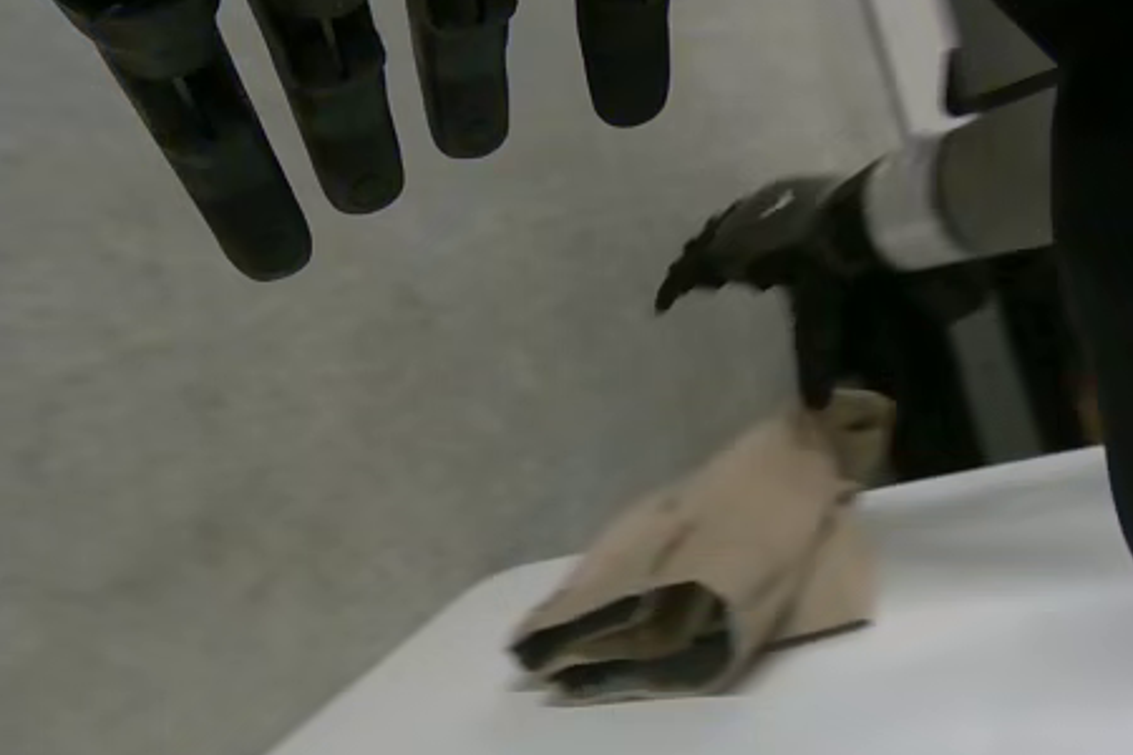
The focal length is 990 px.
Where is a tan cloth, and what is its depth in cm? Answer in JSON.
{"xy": [741, 559], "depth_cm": 51.7}
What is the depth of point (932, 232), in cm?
47.8
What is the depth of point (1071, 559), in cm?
53.6
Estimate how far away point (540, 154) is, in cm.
117.1
